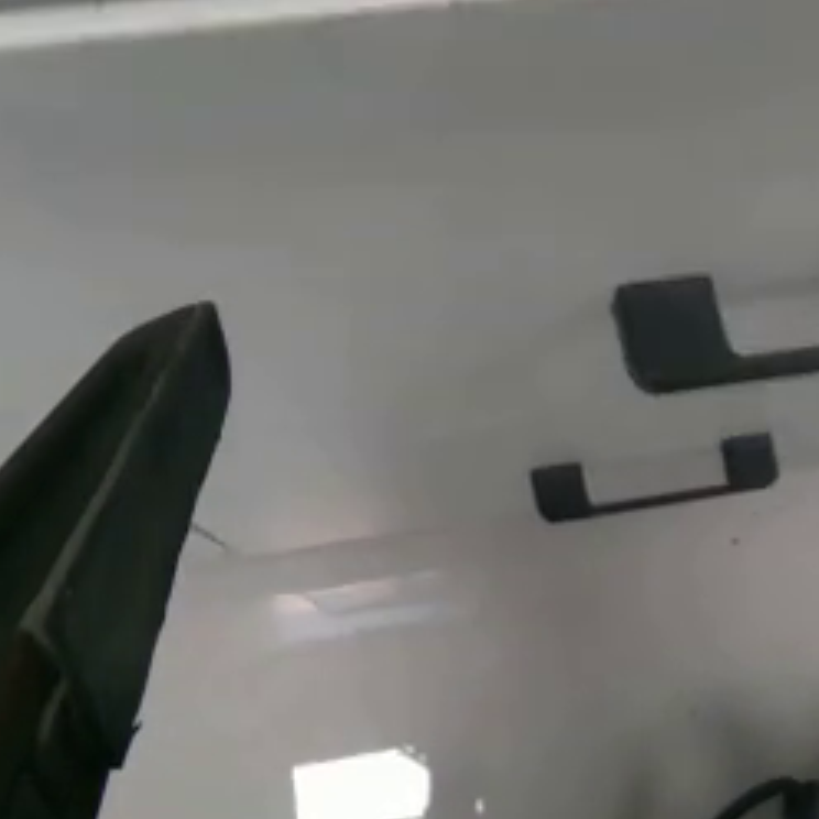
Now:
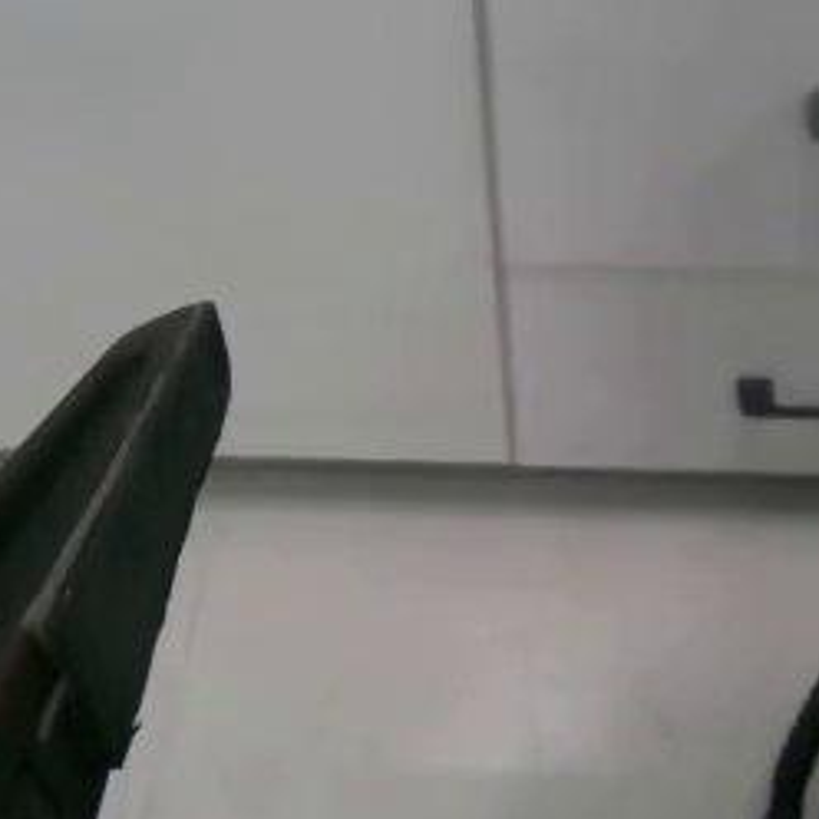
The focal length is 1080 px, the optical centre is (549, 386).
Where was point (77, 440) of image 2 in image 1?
on the gripper
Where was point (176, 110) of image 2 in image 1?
out of view
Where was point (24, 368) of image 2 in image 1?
out of view
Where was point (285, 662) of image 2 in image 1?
out of view
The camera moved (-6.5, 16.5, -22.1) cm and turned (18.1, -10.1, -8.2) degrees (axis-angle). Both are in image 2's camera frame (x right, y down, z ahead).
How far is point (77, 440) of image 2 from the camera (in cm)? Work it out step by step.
Match in image 1: it moves with the camera, so can't triangulate
Estimated depth ≈ 10.2 cm
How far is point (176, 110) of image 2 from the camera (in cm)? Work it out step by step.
Match in image 1: out of view, so can't triangulate
Estimated depth ≈ 47.6 cm
